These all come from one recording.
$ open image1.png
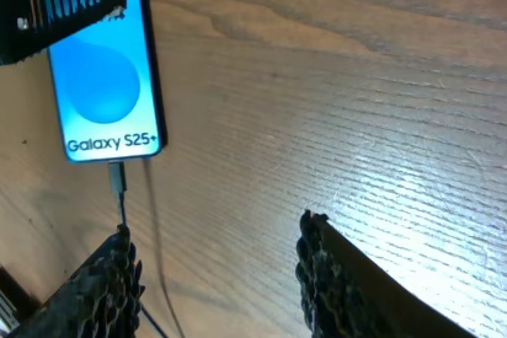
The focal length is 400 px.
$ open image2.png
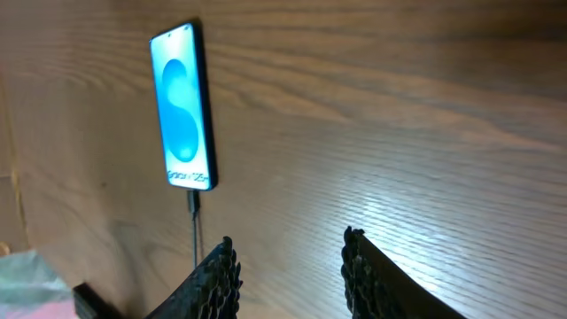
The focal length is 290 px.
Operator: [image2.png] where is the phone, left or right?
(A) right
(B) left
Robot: B
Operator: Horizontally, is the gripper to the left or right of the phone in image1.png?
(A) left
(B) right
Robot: B
